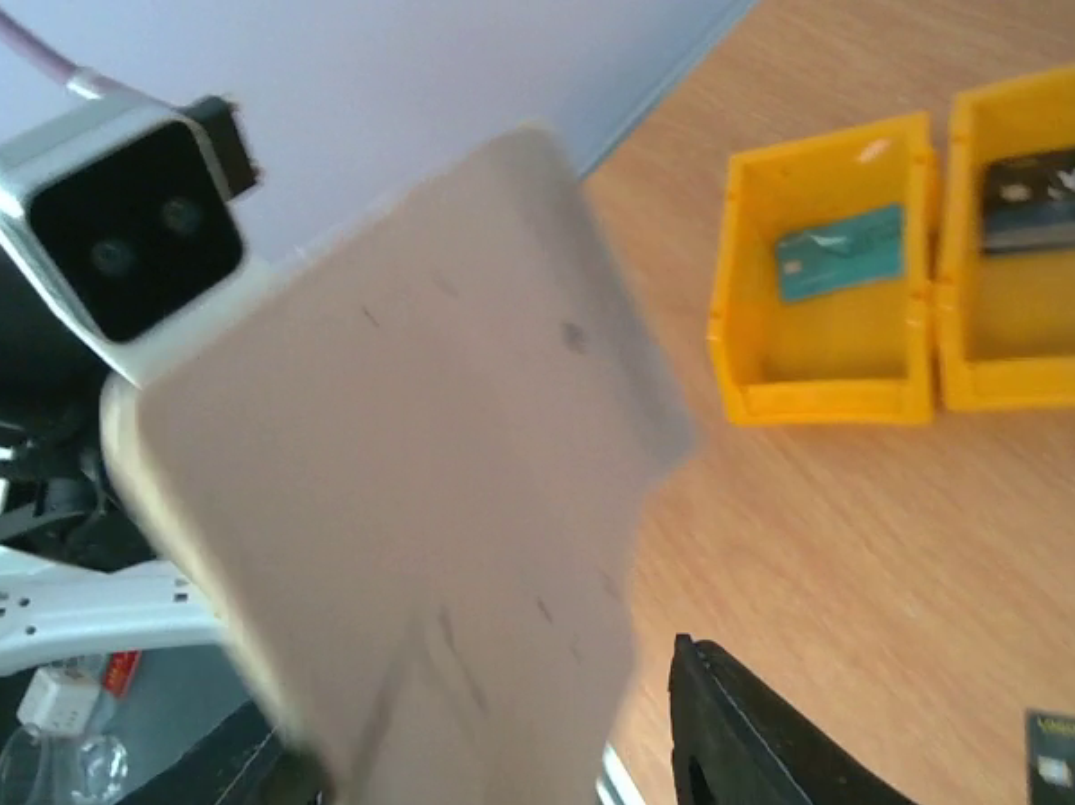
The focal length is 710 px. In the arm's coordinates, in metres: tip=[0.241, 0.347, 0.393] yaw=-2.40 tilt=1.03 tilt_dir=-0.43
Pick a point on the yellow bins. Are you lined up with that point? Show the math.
Yellow bins: at (822, 392)
Going straight down, the gripper lands at: (896, 747)
Offset right in the picture ≈ 0.006 m (measured parallel to the ground, though from here the point appears left of the landing spot)
Offset up in the picture ≈ 0.194 m
Picture right, in the arm's axes = (cos(yaw), sin(yaw)) = (cos(-2.40), sin(-2.40)) = (-0.737, -0.675)
Picture up, in the arm's axes = (-sin(yaw), cos(yaw)) = (0.675, -0.737)
Move = offset right × picture right + offset up × picture up = 0.006 × (-0.737, -0.675) + 0.194 × (0.675, -0.737) = (0.127, -0.147) m
Goal = tip + move = (0.241, 0.347) + (0.127, -0.147) = (0.368, 0.200) m
Distance to move = √(0.127² + (-0.147)²) = 0.194 m
Lined up (within 0.02 m)? 0.194 ≥ 0.02, so no
